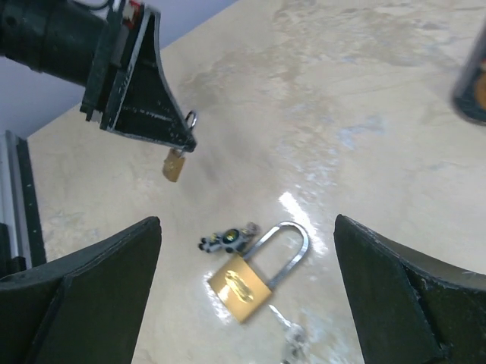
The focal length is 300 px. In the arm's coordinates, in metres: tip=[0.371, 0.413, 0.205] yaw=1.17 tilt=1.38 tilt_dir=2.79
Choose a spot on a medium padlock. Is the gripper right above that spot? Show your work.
Medium padlock: at (237, 284)
Spot straight below the gripper: (293, 285)
Offset right in the picture ≈ -0.056 m
Offset up in the picture ≈ 0.001 m
Picture right, in the arm's axes = (cos(yaw), sin(yaw)) = (cos(1.17), sin(1.17)) = (0.390, 0.921)
Picture up, in the arm's axes = (-sin(yaw), cos(yaw)) = (-0.921, 0.390)
Move = offset right × picture right + offset up × picture up = -0.056 × (0.390, 0.921) + 0.001 × (-0.921, 0.390) = (-0.023, -0.051) m
Goal = tip + move = (0.371, 0.413) + (-0.023, -0.051) = (0.348, 0.362) m
Length of the move = √((-0.023)² + (-0.051)²) = 0.056 m
Lined up (within 0.02 m)? 0.056 ≥ 0.02, so no
